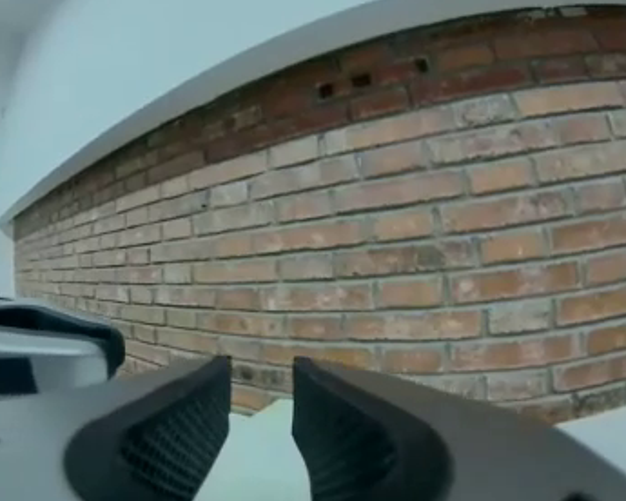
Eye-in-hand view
Q1. What depth would a depth sensor at the camera report for the spot at pixel 276,62, in mm?
A1. 478 mm

Q2. Could you tell me how far apart the spot at pixel 276,62 and the spot at pixel 412,4 really are, in mm?
A2. 277 mm

Q3. closer to camera: the spot at pixel 298,37 or the spot at pixel 178,318?
A3. the spot at pixel 298,37

Q4. Could you check if the spot at pixel 24,233 is closer to the camera than 890 mm? Reply YES or NO.
A4. NO

Q5. Say the depth of the spot at pixel 412,4. I need it in mm.
A5. 357 mm

Q6. In this image, which is closer: the spot at pixel 387,88 or the spot at pixel 44,258?
A6. the spot at pixel 387,88

